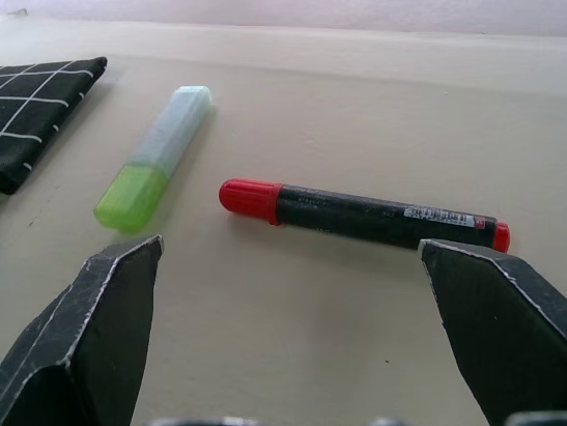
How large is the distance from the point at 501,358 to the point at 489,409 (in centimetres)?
1.1

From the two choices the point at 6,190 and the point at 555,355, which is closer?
the point at 555,355

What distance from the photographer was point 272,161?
0.200 m

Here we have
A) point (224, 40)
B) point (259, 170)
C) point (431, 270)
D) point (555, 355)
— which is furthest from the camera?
point (224, 40)

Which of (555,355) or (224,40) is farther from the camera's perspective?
(224,40)

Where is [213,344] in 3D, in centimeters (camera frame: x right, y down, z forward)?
(-2.6, 4.8, 15.0)

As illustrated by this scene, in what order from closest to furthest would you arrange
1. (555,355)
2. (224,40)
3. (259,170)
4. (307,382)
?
(555,355), (307,382), (259,170), (224,40)

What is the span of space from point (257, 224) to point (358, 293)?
2.11 inches

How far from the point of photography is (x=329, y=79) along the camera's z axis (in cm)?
23.2

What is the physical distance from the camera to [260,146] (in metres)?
0.207

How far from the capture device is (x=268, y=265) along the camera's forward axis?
0.552ft

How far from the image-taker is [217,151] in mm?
210

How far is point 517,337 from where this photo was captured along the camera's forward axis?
2.70 inches

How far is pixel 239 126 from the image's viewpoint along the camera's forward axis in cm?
21.8

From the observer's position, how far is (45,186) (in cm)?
22.1

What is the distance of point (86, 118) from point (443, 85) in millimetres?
212

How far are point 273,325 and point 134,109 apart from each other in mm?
168

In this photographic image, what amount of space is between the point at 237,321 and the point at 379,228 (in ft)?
0.210

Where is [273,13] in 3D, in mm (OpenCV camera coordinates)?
(-7, -142, 288)

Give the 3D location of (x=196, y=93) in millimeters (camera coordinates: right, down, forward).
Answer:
(-49, -68, 229)

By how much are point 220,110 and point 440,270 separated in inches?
6.60

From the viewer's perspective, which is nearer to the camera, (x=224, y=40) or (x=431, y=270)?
(x=431, y=270)

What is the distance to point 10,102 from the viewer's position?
10.16 inches
